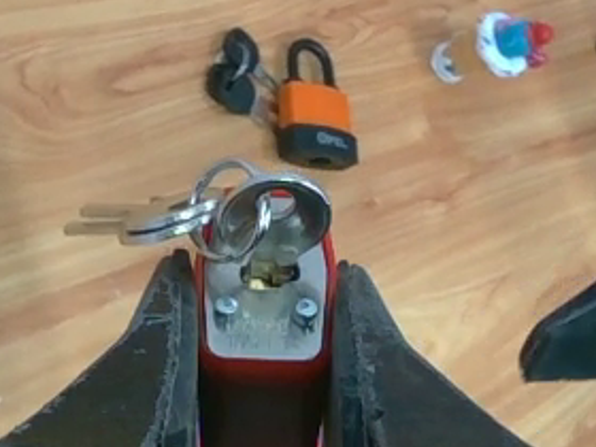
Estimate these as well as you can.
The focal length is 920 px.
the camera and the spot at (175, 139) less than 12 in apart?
nope
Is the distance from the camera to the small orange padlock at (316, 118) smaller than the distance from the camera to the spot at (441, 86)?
yep
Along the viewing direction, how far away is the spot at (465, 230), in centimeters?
57.7
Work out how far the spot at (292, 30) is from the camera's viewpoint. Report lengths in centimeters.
52.0
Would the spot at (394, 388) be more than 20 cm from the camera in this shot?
nope
